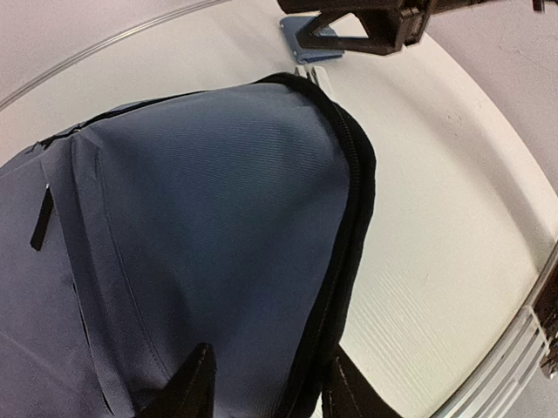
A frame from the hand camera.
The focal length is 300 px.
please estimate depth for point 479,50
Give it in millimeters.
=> 432 mm.
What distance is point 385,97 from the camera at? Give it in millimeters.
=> 405 mm.
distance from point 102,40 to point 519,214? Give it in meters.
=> 0.764 m.
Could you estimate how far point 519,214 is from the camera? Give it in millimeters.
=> 363 mm.
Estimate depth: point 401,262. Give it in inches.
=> 12.6 in.
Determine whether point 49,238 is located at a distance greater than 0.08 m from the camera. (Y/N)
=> Y.
